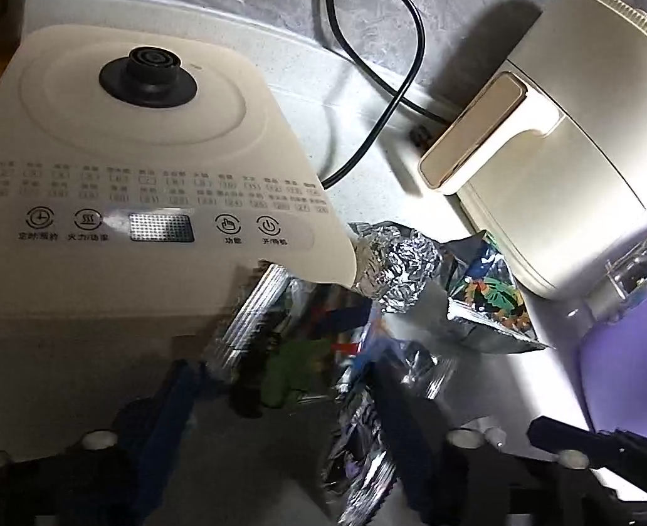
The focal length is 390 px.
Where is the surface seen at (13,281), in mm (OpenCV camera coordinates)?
(-92, 5, 88)

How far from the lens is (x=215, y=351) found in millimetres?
102

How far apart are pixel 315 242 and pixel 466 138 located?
0.550 ft

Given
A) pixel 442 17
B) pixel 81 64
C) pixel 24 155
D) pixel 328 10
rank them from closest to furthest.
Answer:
1. pixel 24 155
2. pixel 81 64
3. pixel 328 10
4. pixel 442 17

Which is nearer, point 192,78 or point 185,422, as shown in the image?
point 185,422

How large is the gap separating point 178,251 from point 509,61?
338 millimetres

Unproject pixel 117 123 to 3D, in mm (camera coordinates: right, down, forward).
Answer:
(-92, -64, 149)

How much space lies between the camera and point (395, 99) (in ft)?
0.859

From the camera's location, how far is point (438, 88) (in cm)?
37.9

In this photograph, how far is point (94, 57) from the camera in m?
0.172

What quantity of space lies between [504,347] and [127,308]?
7.83 inches

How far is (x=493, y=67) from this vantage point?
1.211 ft

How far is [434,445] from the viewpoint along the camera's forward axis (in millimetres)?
77

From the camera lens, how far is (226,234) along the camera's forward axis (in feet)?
0.469

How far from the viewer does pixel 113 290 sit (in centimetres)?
10.6

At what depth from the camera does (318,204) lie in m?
0.183

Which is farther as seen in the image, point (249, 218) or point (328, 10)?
point (328, 10)

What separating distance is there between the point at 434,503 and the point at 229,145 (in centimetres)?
16.9

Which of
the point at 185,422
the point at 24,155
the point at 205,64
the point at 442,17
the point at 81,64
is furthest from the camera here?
the point at 442,17

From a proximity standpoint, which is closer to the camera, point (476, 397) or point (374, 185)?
point (476, 397)

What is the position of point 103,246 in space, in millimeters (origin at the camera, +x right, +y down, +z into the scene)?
(-72, -6, 112)

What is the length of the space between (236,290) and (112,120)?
0.102 meters

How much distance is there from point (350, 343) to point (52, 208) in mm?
109
